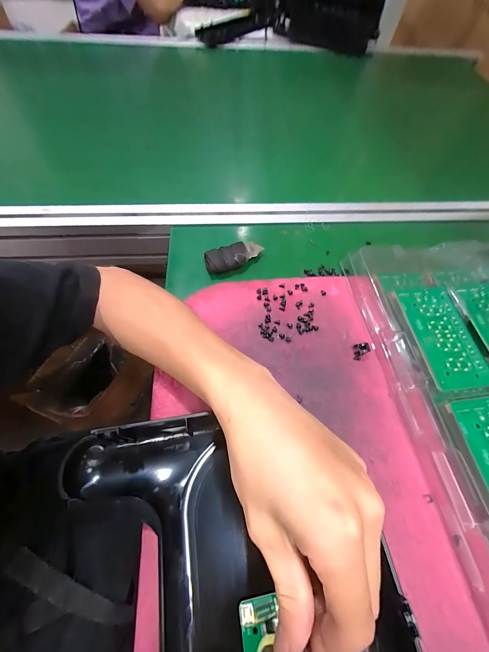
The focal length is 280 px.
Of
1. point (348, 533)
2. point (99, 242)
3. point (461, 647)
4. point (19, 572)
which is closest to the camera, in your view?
point (348, 533)

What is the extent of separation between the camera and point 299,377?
0.27m

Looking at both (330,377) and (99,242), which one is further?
(99,242)

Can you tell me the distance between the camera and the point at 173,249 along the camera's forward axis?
35.3 centimetres

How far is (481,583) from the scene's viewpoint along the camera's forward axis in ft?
0.67

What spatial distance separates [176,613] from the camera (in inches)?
7.43

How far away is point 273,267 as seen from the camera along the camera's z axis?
1.233ft

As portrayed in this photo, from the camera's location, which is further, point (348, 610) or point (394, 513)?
point (394, 513)

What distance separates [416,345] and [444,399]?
0.05 metres

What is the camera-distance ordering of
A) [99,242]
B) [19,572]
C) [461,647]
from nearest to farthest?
1. [461,647]
2. [19,572]
3. [99,242]

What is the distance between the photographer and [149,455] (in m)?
0.23

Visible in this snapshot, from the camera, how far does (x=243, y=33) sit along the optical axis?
0.69 meters

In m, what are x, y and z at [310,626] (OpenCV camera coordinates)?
(0.031, 0.143, 0.139)

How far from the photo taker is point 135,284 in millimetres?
274

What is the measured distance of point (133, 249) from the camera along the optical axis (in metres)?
0.41

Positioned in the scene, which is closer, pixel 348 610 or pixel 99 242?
pixel 348 610

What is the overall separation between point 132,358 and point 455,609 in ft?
2.95

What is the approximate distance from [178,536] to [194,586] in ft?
0.10

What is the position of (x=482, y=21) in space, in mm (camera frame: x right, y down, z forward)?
(774, -992, 867)

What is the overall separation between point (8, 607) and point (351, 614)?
0.36 metres

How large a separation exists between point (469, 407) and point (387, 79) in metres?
0.94

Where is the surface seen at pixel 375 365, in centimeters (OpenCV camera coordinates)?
(12.9, 3.8, 27.7)

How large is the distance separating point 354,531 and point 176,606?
0.15 meters
